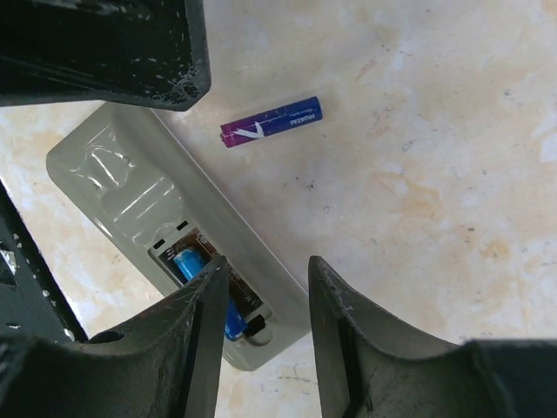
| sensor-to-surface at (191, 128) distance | 16 cm. |
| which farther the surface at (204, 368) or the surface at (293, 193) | The surface at (293, 193). |
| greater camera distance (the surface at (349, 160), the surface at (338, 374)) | The surface at (349, 160). |
